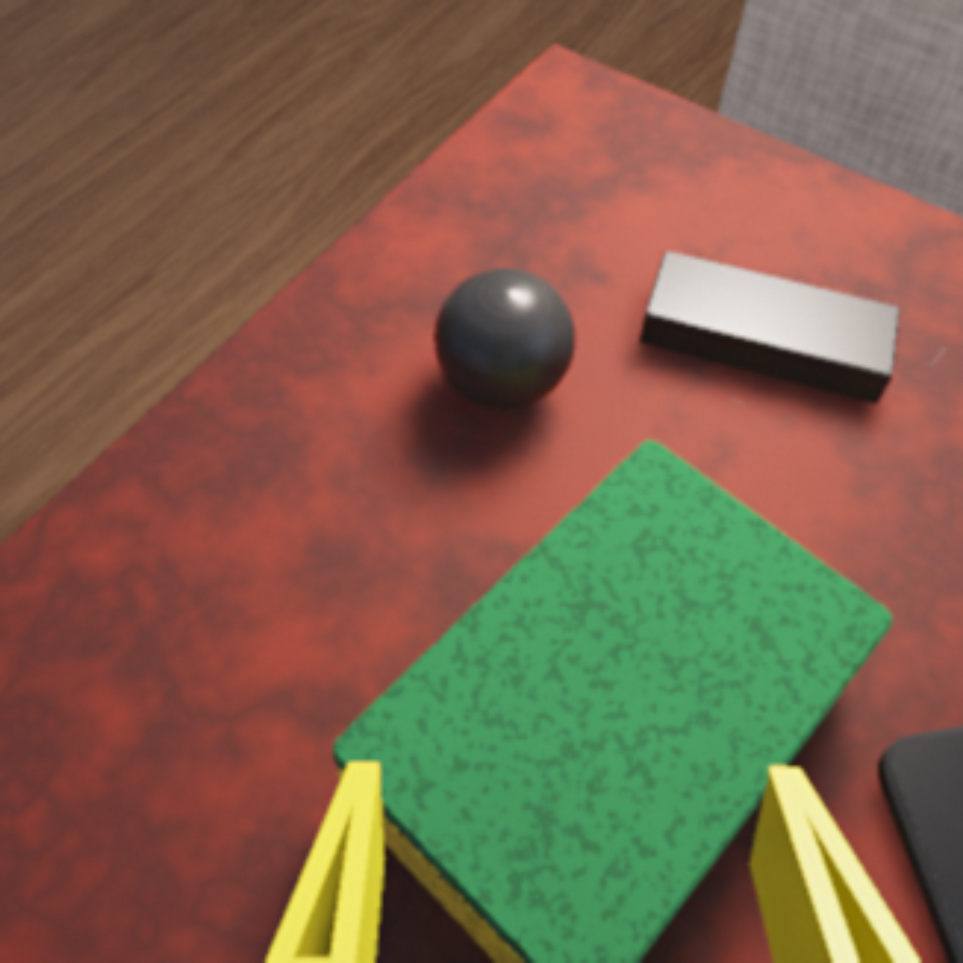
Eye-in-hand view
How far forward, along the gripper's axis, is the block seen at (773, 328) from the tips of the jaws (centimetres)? 22.1 cm
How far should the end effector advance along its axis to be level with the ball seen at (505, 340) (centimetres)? 18.9 cm
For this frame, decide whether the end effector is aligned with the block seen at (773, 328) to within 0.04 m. no
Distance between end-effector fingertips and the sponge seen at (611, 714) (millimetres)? 125 mm
